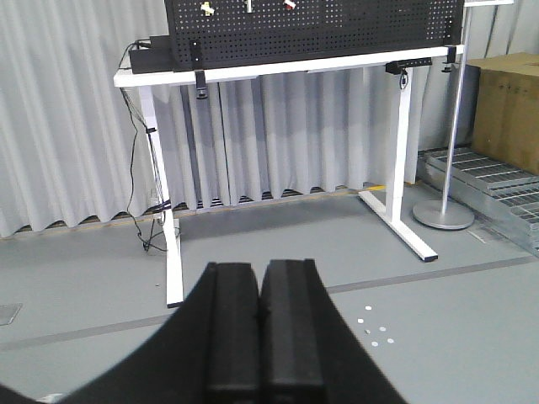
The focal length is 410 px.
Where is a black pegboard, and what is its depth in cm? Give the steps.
Position in the image: (321, 29)
Opposite edges: (170, 35), (460, 35)
Apparent span = 460 - 170 = 290 px
Actual span ≈ 97.5 cm
Depth = focal length · actual span / apparent span = 410 · 97.5 / 290 = 137.8 cm
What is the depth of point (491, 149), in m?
2.18
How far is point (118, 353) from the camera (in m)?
1.35
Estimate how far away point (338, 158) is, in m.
2.31
